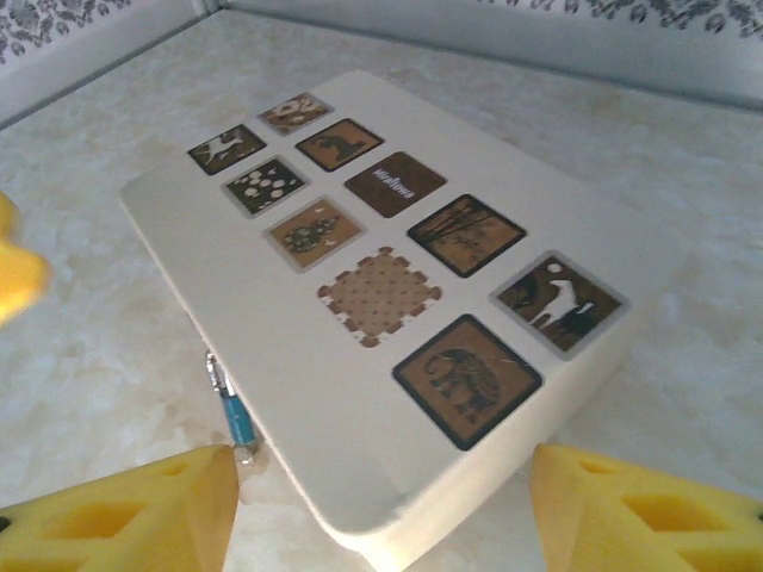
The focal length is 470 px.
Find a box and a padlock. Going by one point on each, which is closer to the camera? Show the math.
Box: pixel (358, 393), depth ≈ 16.6 cm
Padlock: pixel (235, 417), depth ≈ 23.8 cm
Depths: 16.6 < 23.8
Answer: box
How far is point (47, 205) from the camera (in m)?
0.42
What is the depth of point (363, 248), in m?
0.21
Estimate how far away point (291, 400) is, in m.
0.17
